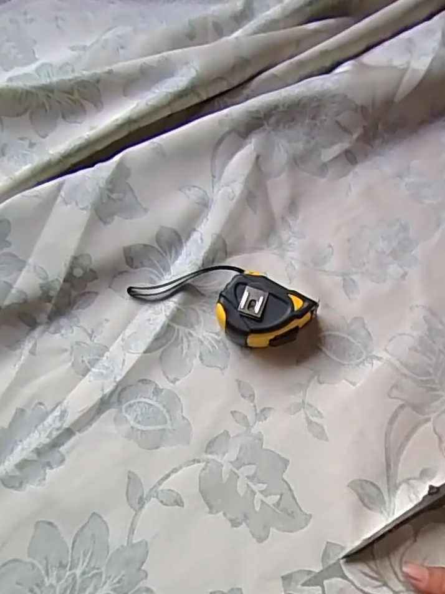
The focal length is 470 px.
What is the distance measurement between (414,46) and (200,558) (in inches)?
23.48

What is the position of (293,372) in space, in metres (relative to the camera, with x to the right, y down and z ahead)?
(0.068, 0.073, 0.458)

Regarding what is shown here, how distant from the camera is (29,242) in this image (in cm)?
48.7

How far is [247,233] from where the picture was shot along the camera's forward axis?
51.3 cm

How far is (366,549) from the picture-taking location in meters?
0.38

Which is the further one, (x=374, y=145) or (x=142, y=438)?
(x=374, y=145)

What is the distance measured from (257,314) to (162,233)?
5.75 inches

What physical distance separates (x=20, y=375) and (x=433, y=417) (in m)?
0.39

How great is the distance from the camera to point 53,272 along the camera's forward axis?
0.48 meters

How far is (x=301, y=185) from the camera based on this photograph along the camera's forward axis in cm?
53.8

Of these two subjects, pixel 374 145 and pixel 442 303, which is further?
pixel 374 145

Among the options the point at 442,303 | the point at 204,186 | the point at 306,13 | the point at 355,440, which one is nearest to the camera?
the point at 355,440

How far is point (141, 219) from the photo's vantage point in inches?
20.08

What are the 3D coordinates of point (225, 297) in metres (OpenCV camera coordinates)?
(0.003, 0.000, 0.454)

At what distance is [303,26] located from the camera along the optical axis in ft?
1.93

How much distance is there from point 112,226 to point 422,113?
388 mm

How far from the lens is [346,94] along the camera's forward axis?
21.10 inches

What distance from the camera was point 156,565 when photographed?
0.40 metres

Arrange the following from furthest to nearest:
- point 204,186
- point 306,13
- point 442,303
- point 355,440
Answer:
point 306,13
point 204,186
point 442,303
point 355,440

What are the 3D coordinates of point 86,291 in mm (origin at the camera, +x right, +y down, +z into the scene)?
(-142, -6, 494)

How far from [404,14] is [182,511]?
0.61m

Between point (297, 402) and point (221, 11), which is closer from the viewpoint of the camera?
point (297, 402)

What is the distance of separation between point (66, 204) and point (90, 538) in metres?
0.32
